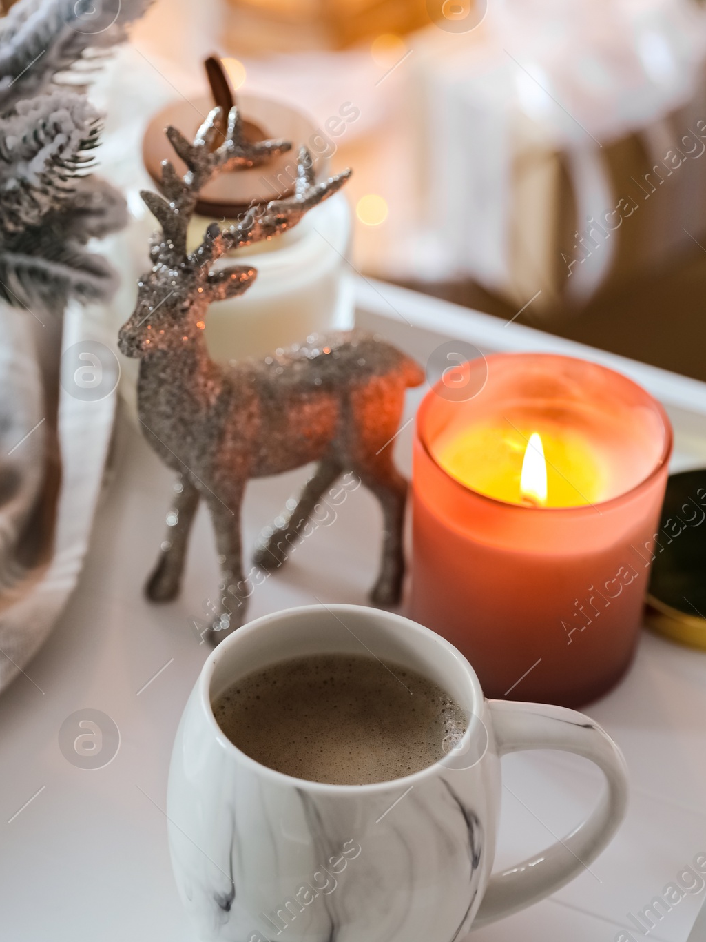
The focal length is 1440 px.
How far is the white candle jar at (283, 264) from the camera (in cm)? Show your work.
Edges: (234, 91), (232, 361)
Real size ≈ 13.5 cm
Size in the image = sqrt((234 - 232)^2 + (361 - 91)^2) = 270 px
Distance = focal length * real size / size in the image = 1440 * 13.5 / 270 = 72.0 cm
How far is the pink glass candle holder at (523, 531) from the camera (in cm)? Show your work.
Edges: (543, 353), (545, 703)
Real size ≈ 15.6 cm
Size in the image = sqrt((545 - 543)^2 + (703 - 353)^2) = 350 px
Distance = focal length * real size / size in the image = 1440 * 15.6 / 350 = 64.2 cm
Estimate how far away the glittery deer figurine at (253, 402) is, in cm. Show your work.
Edges: (169, 130), (227, 634)
Real size ≈ 22.3 cm
Size in the image = sqrt((227 - 169)^2 + (634 - 130)^2) = 507 px
Distance = focal length * real size / size in the image = 1440 * 22.3 / 507 = 63.3 cm
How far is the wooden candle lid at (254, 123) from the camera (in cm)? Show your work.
Edges: (169, 105), (291, 192)
Real size ≈ 7.0 cm
Size in the image = sqrt((291 - 169)^2 + (192 - 105)^2) = 150 px
Distance = focal length * real size / size in the image = 1440 * 7.0 / 150 = 67.2 cm
